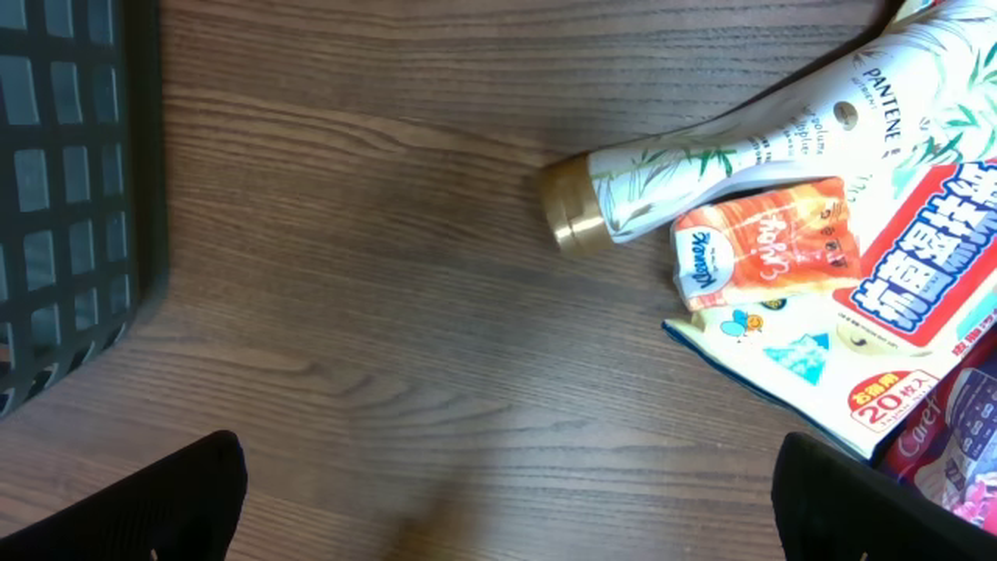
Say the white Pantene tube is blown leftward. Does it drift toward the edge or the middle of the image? the middle
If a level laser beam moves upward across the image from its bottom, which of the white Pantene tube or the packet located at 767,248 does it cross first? the packet
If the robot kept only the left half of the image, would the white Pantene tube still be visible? no
